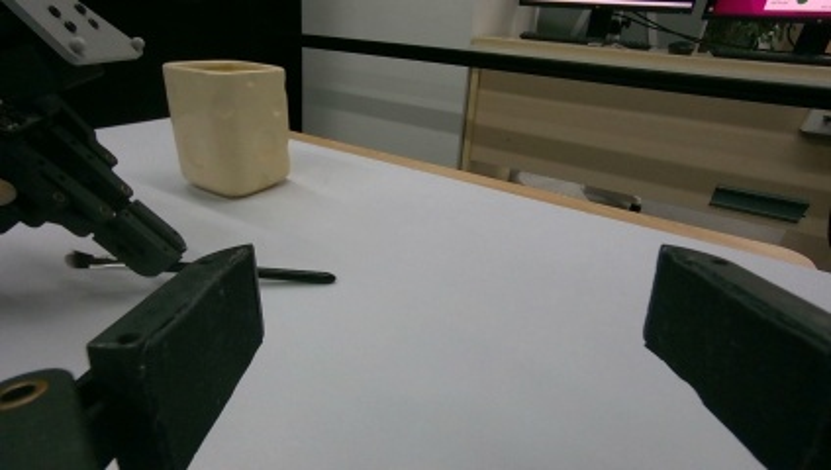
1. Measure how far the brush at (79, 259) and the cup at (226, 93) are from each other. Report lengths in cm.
16 centimeters.
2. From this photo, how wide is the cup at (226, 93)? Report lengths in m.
0.10 meters.
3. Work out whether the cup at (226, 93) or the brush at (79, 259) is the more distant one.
The cup.
